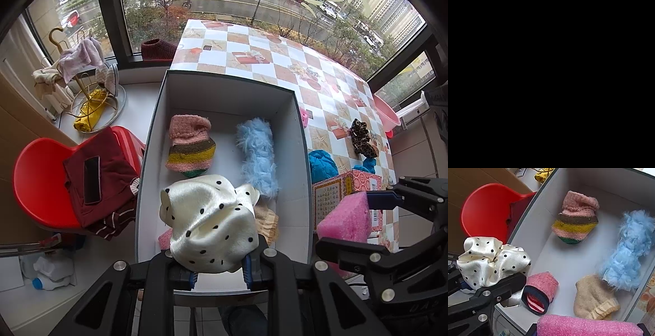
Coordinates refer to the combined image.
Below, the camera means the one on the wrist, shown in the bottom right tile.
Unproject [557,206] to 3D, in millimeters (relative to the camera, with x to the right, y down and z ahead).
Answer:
(9, -88, 309)

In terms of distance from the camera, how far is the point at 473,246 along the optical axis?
13.2 centimetres

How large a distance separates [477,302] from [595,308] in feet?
0.573

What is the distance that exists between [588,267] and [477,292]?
20.4 cm

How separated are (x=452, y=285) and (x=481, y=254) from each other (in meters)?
0.053

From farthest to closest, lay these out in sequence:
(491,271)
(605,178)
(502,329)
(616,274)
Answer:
1. (502,329)
2. (605,178)
3. (616,274)
4. (491,271)

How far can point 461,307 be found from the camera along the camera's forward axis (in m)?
0.106

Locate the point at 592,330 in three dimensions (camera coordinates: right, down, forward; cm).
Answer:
(2.4, 4.8, 8.8)

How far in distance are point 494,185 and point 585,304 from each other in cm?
64.7

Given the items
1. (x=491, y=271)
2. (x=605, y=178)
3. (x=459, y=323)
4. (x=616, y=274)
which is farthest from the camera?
(x=605, y=178)

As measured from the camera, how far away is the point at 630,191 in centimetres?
24.9

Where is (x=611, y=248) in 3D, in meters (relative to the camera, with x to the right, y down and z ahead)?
(0.105, -0.008, 0.271)

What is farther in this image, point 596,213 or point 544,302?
point 596,213

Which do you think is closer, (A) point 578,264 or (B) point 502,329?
(A) point 578,264

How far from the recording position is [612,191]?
0.290 metres

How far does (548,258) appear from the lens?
324 mm

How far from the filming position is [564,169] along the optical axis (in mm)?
267

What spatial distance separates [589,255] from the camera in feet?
0.941

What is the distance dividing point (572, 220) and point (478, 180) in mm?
729

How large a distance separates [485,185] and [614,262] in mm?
643

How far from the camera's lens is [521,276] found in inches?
6.13

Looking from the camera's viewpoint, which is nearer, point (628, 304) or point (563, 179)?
point (628, 304)

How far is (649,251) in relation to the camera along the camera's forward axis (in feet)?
0.782
